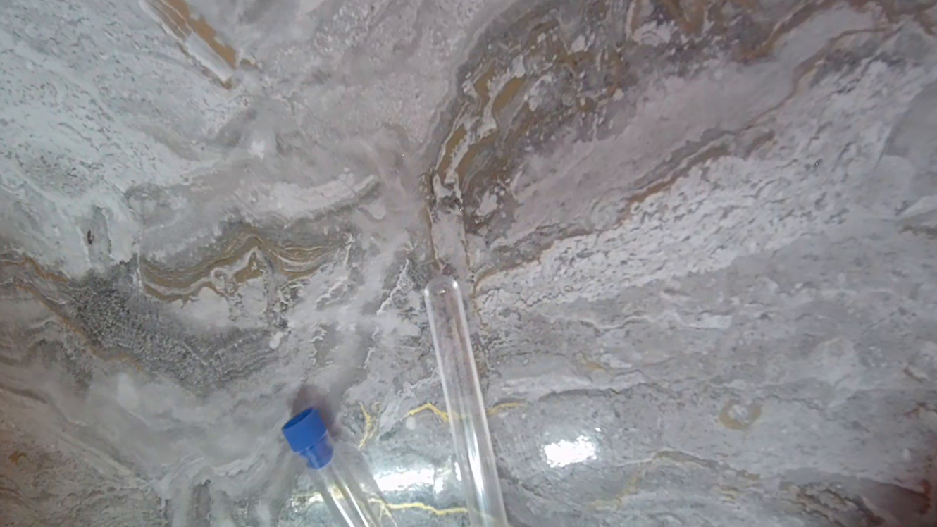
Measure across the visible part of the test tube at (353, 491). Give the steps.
Actual span ≈ 2.3 cm
Opposite edges: (330, 507), (372, 479)
Span in the image = √((372 - 330)² + (507 - 479)²) = 50 px
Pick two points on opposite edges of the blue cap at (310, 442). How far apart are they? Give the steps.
Actual span ≈ 2.3 cm
Opposite edges: (296, 415), (324, 467)
Span in the image = √((324 - 296)² + (467 - 415)²) = 59 px
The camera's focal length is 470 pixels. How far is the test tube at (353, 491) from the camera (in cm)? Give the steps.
Distance from the camera = focal length · actual span / span in the image = 470 · 2.3 / 50 = 21.6 cm
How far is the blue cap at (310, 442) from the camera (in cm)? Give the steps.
Distance from the camera = focal length · actual span / span in the image = 470 · 2.3 / 59 = 18.3 cm
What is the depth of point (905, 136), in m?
0.15
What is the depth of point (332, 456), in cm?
19.1
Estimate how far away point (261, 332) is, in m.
0.19
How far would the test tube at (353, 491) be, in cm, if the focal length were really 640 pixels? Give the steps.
Distance from the camera = focal length · actual span / span in the image = 640 · 2.3 / 50 = 29.4 cm
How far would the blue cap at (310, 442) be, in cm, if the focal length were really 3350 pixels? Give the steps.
Distance from the camera = focal length · actual span / span in the image = 3350 · 2.3 / 59 = 130.6 cm
